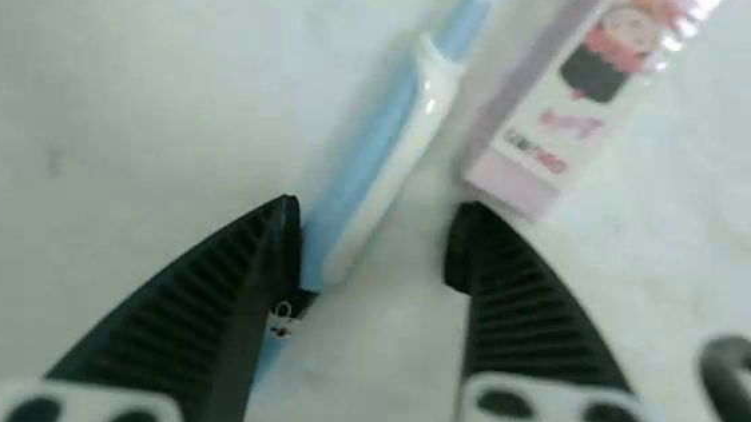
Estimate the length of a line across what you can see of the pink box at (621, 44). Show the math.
Physical size ≈ 2.0 cm
Edges: (567, 4), (659, 72)
Size in the image = sqrt((659 - 567)^2 + (72 - 4)^2) = 114 px
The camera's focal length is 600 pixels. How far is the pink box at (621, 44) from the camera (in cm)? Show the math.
Distance = focal length * physical size / size in the image = 600 * 2.0 / 114 = 10.5 cm
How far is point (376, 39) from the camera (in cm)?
12.0
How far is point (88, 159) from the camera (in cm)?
13.4
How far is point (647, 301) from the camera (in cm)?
12.9
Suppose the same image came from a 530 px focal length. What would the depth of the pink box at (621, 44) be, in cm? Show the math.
Distance = focal length * physical size / size in the image = 530 * 2.0 / 114 = 9.3 cm
